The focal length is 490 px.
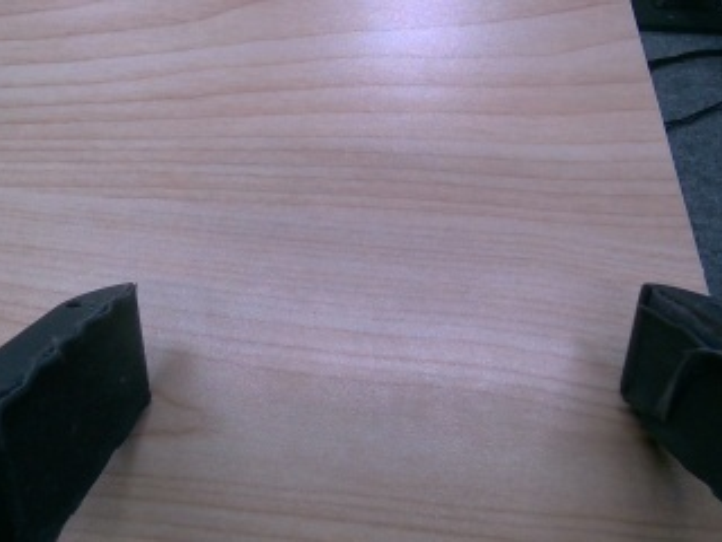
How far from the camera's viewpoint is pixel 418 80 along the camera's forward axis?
135 millimetres

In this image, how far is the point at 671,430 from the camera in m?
0.08

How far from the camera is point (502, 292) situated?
0.11m

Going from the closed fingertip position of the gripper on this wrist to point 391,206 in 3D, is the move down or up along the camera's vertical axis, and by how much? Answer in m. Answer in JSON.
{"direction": "up", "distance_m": 0.022}

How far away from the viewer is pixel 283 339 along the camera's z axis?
0.329 feet

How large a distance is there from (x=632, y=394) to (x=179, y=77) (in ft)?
0.43

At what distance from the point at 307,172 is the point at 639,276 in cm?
7.9

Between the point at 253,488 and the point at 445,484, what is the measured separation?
1.36 inches

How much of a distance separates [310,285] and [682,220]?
0.286 ft

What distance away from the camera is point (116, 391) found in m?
0.07

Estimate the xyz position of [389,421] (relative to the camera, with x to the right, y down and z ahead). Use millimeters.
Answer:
(5, 29, 94)

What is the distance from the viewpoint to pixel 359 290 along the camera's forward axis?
106mm

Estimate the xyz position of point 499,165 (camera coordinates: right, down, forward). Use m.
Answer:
(0.034, -0.026, 0.122)

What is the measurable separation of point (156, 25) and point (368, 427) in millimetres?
130

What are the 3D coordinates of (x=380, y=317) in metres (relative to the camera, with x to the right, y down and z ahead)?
(0.004, 0.010, 0.103)

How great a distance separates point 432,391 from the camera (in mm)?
96

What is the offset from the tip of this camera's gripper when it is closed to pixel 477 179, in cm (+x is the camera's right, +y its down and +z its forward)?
(2.4, -2.9, 0.7)

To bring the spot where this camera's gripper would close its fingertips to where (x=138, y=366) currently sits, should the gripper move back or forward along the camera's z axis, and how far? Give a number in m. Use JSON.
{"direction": "back", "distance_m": 0.029}

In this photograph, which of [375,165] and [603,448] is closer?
[603,448]

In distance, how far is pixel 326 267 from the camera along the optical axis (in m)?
0.11

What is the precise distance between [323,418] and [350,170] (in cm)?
5.9

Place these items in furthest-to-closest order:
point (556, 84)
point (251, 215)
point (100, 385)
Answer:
point (556, 84)
point (251, 215)
point (100, 385)

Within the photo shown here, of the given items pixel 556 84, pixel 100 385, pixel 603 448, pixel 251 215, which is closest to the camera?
pixel 100 385

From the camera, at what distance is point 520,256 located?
0.11 meters

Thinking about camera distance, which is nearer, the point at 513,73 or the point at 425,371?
the point at 425,371

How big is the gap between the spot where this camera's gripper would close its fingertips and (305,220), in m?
0.03

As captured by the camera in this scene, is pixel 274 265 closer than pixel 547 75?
Yes
